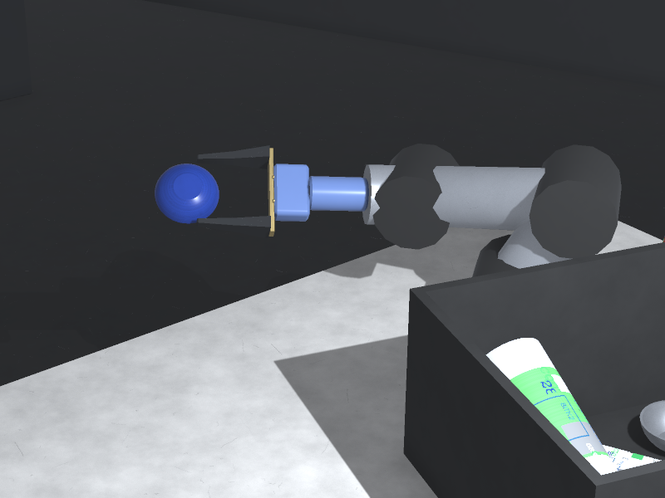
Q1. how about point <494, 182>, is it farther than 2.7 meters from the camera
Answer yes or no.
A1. No.

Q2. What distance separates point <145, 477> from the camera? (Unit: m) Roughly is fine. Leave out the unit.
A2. 1.7

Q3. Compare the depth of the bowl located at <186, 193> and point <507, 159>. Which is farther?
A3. point <507, 159>

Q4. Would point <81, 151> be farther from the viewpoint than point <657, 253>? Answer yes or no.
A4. Yes.

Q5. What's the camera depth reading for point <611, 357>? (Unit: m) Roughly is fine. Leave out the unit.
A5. 1.8

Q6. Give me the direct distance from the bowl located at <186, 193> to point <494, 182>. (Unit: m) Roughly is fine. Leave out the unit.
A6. 0.4

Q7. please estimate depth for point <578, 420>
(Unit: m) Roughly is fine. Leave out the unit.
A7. 1.6

